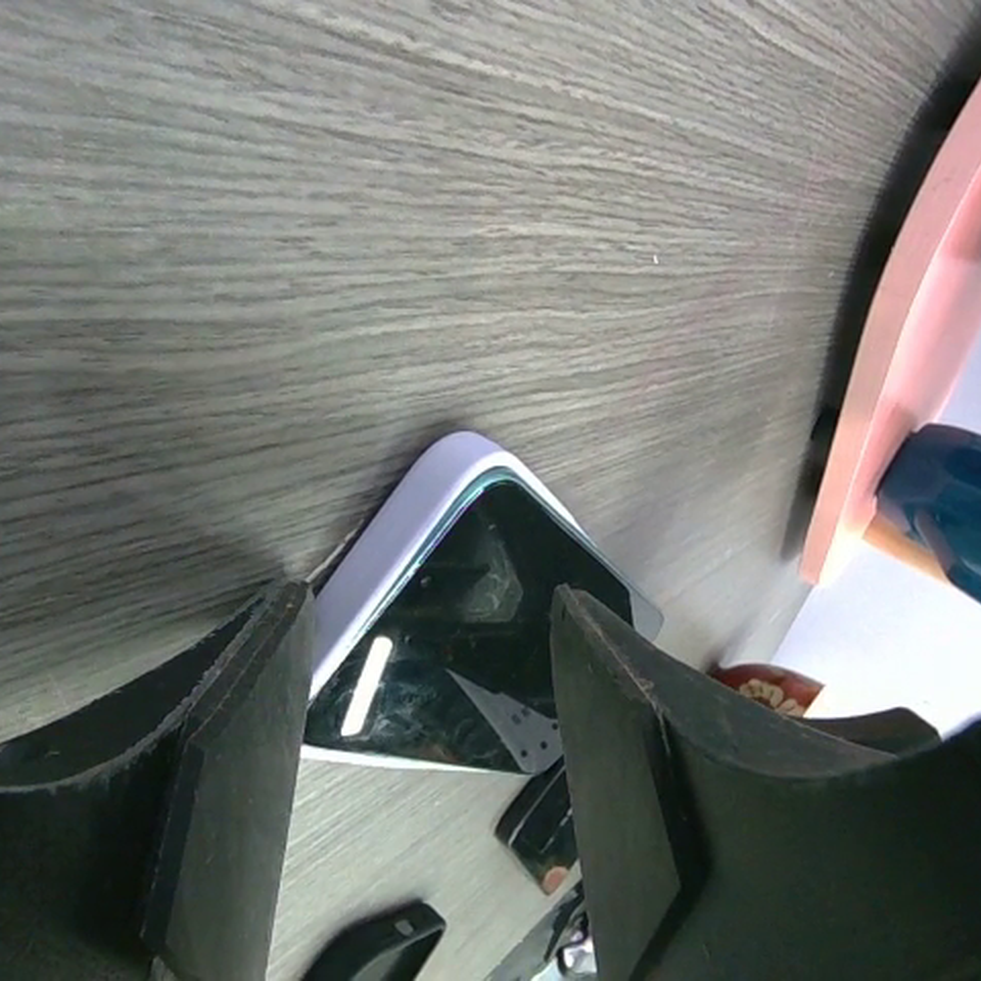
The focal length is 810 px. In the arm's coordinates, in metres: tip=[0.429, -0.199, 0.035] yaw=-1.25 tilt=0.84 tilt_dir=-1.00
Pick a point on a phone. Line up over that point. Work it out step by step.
Phone: at (432, 675)
Where the gripper would land: (399, 574)
Error right in the image: about 0.008 m
Error up in the image: about -0.039 m
Image right, in the arm's axes = (cos(yaw), sin(yaw)) = (cos(-1.25), sin(-1.25)) = (0.315, -0.949)
Image up, in the arm's axes = (-sin(yaw), cos(yaw)) = (0.949, 0.315)
Move = error right * image right + error up * image up = 0.008 * (0.315, -0.949) + (-0.039) * (0.949, 0.315) = (-0.034, -0.020) m
Target = tip + move = (0.429, -0.199) + (-0.034, -0.020) = (0.395, -0.219) m
Length of the move = sqrt((-0.034)^2 + (-0.020)^2) = 0.039 m
Already lined up (within 0.02 m)? 0.039 >= 0.02, so no
